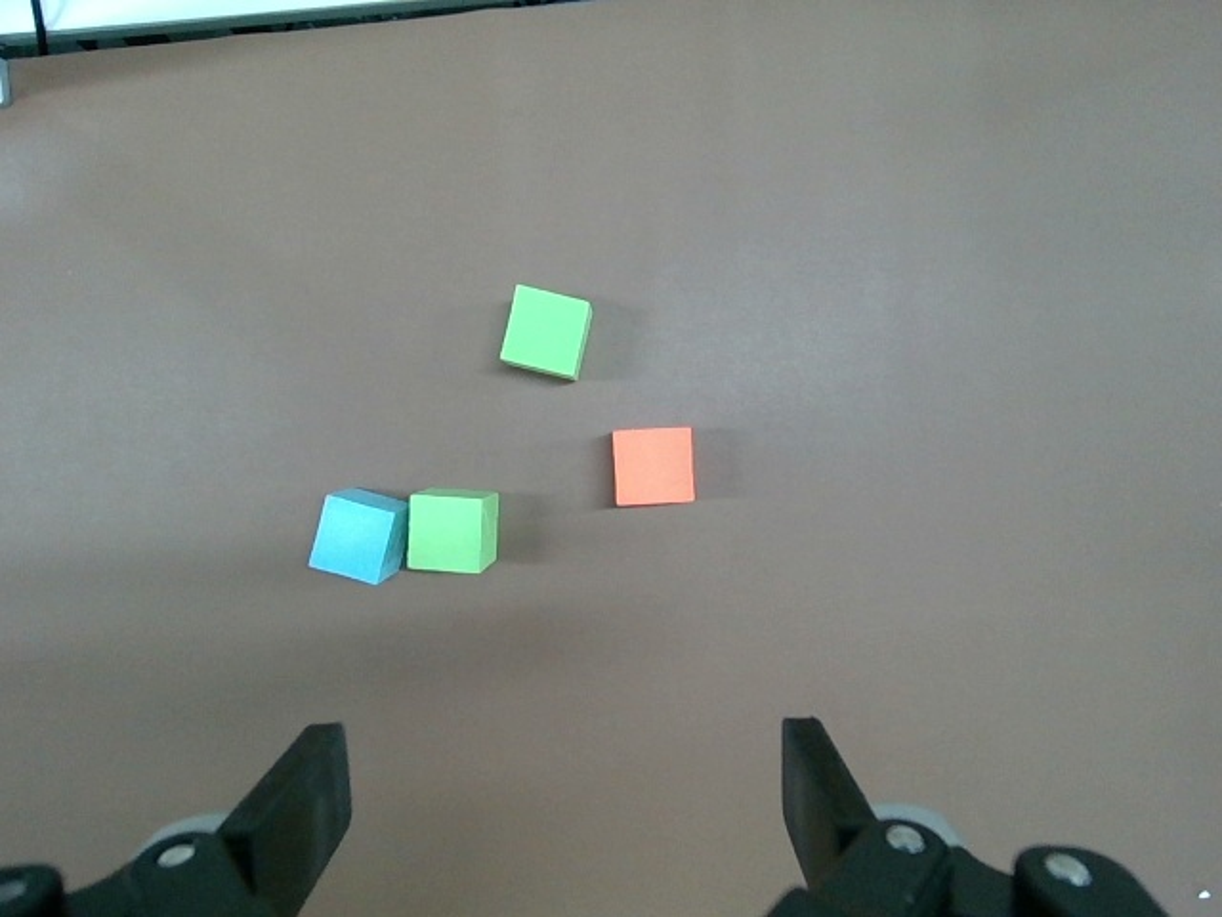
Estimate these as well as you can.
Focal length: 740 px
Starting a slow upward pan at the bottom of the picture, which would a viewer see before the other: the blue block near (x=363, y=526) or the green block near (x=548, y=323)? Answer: the blue block
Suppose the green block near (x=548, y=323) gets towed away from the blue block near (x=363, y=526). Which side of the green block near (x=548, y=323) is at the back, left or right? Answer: left
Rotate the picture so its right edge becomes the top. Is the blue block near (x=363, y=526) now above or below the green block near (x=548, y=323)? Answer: below
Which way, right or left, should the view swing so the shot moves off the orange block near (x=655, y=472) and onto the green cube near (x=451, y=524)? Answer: left
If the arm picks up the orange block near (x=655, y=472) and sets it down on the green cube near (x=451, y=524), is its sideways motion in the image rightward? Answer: no
